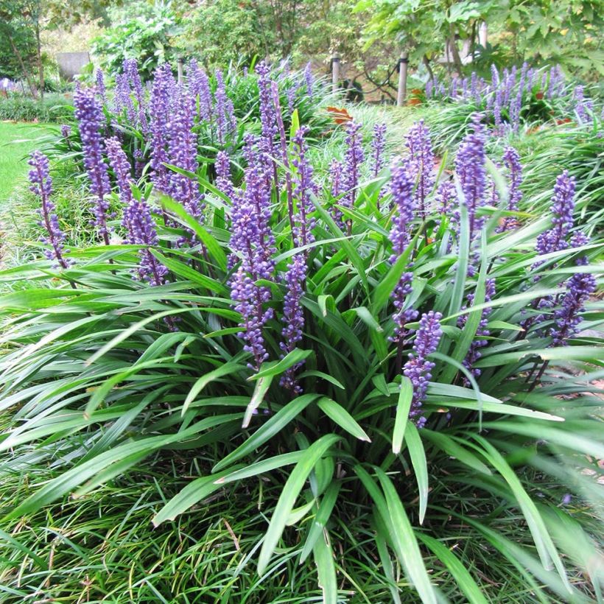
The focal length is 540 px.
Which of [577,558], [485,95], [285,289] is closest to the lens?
[577,558]

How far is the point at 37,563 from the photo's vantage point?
1863 mm

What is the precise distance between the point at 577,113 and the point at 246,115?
3498 millimetres

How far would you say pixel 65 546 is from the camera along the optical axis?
1989mm

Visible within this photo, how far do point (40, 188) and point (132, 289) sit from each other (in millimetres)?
567

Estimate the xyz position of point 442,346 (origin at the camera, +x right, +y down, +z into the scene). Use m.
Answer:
(0.53, 0.17, 2.05)

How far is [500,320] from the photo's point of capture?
82.3 inches

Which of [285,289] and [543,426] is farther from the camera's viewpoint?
[285,289]

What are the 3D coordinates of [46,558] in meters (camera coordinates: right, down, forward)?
(-0.92, 0.92, 1.93)

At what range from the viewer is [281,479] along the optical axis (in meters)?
2.18

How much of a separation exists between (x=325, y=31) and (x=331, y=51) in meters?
0.62

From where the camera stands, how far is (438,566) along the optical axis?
194 cm

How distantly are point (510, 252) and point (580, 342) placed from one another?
509 millimetres

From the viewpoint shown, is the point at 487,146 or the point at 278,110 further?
the point at 487,146

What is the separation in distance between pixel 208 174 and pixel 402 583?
4.34 m

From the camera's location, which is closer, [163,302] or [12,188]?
[163,302]

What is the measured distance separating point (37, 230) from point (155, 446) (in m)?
3.67

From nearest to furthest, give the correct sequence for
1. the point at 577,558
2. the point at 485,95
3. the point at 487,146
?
the point at 577,558 → the point at 487,146 → the point at 485,95

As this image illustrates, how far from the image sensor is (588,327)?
6.71 ft

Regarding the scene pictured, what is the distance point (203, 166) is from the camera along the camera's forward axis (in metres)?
3.08

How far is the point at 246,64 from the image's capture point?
12.6 meters

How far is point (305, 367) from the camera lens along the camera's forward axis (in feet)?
7.30

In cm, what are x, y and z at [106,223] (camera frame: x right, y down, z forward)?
(-98, -39, 270)
